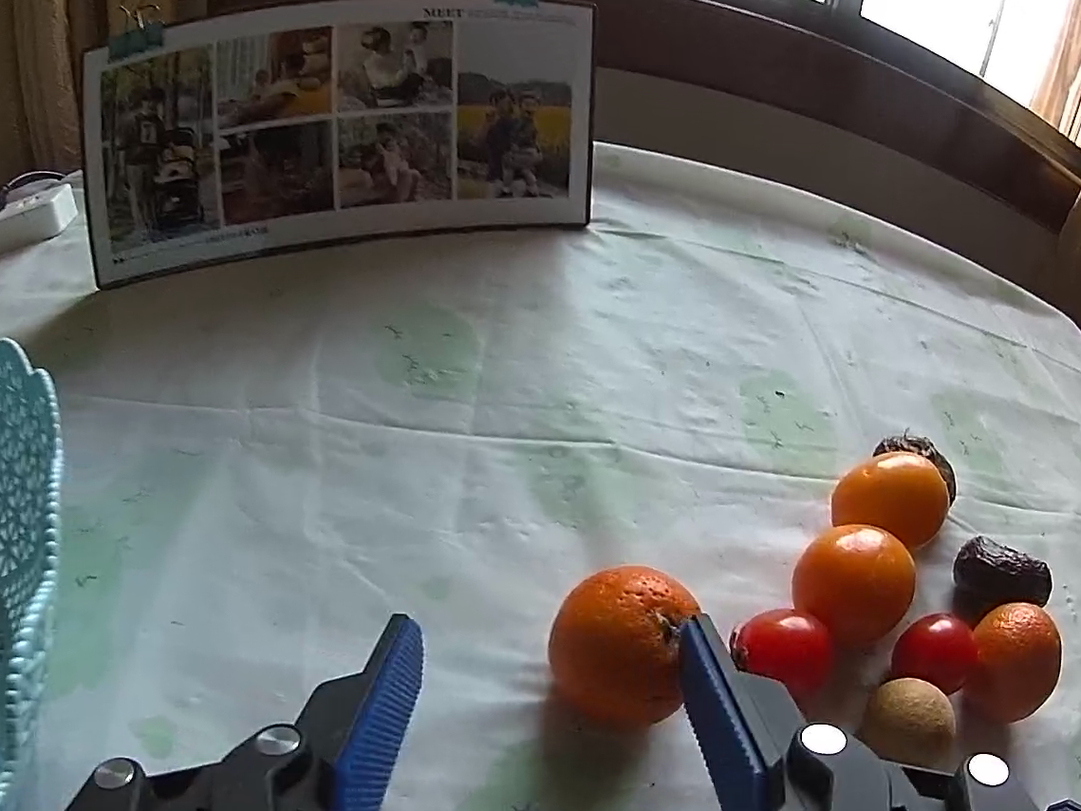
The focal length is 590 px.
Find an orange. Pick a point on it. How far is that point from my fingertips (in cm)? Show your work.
Where the fingertips would meet: at (545, 634), depth ≈ 13.1 cm
Orange: at (611, 650), depth ≈ 12.4 cm
Forward = object depth − fingertip depth = 12.4 − 13.1 = -0.7 cm
Right of the fingertips ≈ 1.5 cm
Down from the fingertips ≈ 0.2 cm
Distance = √(forward² + right² + down²) = √((-0.7)² + 1.5² + 0.2²) = 1.7 cm
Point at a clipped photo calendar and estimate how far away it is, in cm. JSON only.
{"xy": [264, 131], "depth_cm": 23.9}
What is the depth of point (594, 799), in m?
0.125
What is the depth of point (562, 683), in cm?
13.4
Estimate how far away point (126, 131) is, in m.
0.206
